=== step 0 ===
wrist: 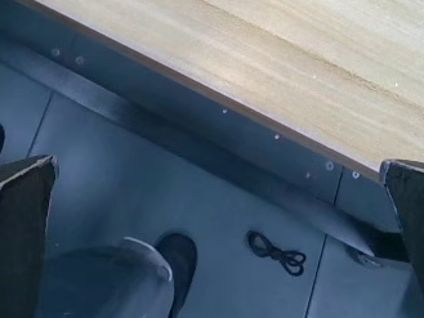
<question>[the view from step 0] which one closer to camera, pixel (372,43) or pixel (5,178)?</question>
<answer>pixel (5,178)</answer>
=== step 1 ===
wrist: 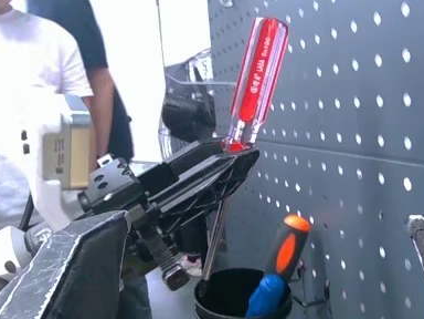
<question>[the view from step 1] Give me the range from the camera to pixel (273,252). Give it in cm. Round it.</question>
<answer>37 centimetres</answer>
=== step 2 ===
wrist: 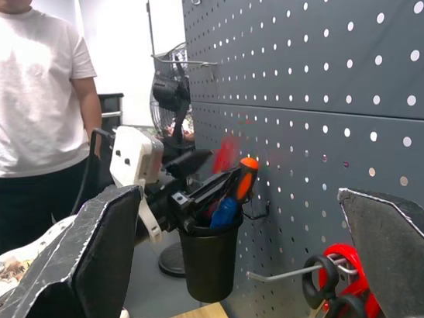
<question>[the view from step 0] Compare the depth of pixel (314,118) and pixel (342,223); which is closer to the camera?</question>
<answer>pixel (314,118)</answer>
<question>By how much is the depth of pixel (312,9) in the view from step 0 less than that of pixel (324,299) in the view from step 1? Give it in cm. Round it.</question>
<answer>14 centimetres</answer>
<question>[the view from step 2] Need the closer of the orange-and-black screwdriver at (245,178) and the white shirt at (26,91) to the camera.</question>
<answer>the orange-and-black screwdriver</answer>
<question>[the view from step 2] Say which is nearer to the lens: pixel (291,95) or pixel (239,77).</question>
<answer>pixel (291,95)</answer>
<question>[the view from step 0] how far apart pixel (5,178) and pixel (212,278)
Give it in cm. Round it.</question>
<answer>70 centimetres</answer>
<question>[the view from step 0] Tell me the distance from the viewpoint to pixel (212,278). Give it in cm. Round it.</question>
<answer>75 centimetres</answer>
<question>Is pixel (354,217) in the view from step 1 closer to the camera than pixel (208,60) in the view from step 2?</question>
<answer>yep</answer>
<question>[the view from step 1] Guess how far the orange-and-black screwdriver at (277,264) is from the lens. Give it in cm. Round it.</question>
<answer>36 centimetres</answer>
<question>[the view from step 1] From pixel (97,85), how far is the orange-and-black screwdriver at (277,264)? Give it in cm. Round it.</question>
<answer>90 centimetres</answer>
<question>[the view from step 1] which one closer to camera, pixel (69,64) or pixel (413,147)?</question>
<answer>pixel (413,147)</answer>
